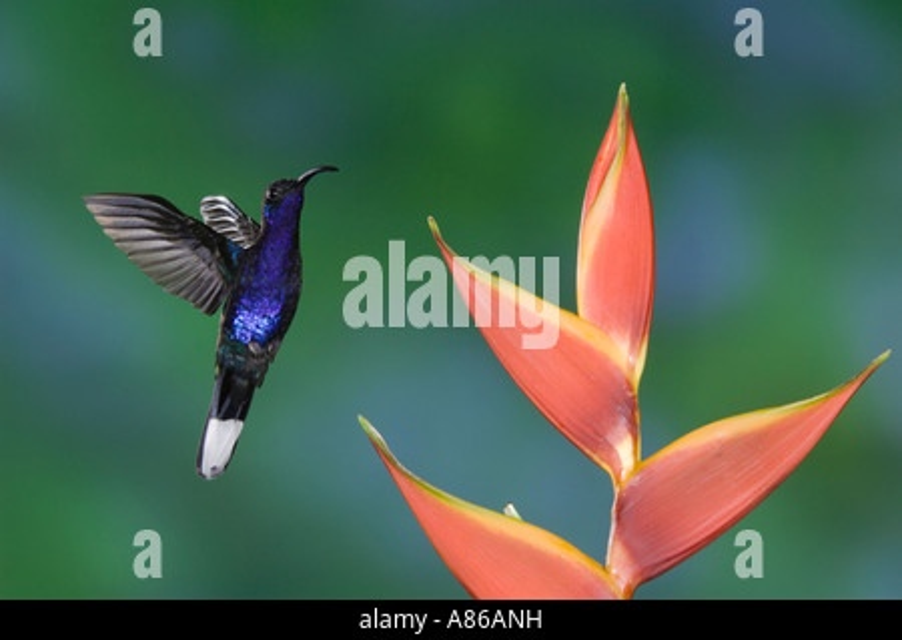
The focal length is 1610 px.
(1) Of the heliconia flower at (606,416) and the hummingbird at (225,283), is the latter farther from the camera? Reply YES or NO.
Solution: YES
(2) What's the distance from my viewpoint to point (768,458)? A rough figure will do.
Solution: 59 cm
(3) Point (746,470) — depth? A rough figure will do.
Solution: 59 cm
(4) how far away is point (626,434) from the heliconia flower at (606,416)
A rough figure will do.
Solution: 1 cm
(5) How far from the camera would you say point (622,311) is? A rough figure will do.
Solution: 60 cm
